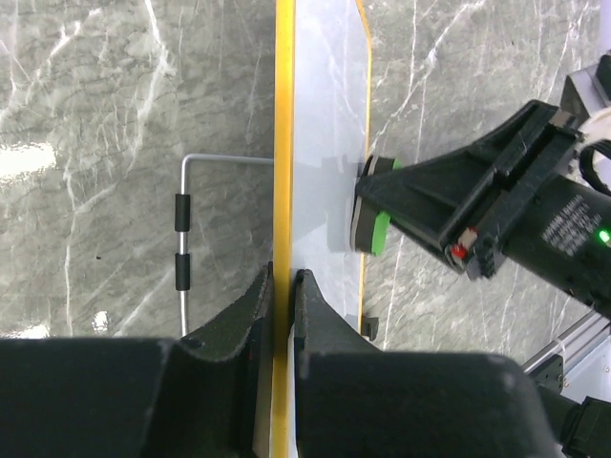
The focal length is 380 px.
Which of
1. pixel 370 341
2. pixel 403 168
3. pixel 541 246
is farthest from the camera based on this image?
pixel 370 341

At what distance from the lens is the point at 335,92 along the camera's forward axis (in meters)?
0.18

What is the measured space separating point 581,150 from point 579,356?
58.8 centimetres

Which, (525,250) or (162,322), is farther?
(162,322)

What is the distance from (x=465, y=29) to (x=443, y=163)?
252mm

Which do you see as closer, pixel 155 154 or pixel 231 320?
pixel 231 320

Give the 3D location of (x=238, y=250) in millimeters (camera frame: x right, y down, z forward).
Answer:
(-52, 15, 294)

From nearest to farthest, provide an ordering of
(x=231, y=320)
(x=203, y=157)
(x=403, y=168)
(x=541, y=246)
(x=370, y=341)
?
(x=231, y=320) → (x=541, y=246) → (x=403, y=168) → (x=203, y=157) → (x=370, y=341)

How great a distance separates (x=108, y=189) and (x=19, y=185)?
0.154 ft

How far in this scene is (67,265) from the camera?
235 millimetres

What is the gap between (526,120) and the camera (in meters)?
0.21

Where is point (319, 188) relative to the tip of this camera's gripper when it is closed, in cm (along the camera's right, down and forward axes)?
(1.3, -3.7, 1.6)

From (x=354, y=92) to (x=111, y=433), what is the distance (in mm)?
239

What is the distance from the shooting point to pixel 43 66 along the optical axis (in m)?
0.22

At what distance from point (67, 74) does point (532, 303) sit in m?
0.60

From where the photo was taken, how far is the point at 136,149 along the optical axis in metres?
0.25

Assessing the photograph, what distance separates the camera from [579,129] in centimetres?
22.1

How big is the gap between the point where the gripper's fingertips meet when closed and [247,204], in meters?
0.15

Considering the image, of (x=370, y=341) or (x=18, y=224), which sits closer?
(x=18, y=224)

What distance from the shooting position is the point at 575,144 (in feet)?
0.65

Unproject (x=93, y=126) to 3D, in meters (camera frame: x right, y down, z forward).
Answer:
(-0.133, -0.066, 0.233)

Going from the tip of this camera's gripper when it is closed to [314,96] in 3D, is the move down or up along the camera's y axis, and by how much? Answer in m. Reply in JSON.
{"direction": "up", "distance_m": 0.071}

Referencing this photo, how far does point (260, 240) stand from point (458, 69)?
28.7cm

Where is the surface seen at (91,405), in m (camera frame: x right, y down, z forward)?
(-0.018, 0.015, 0.031)

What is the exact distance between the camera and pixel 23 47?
211mm

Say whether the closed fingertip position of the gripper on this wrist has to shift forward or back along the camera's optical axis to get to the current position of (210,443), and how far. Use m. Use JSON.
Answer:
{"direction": "back", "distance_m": 0.101}

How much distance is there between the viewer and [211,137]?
0.893 ft
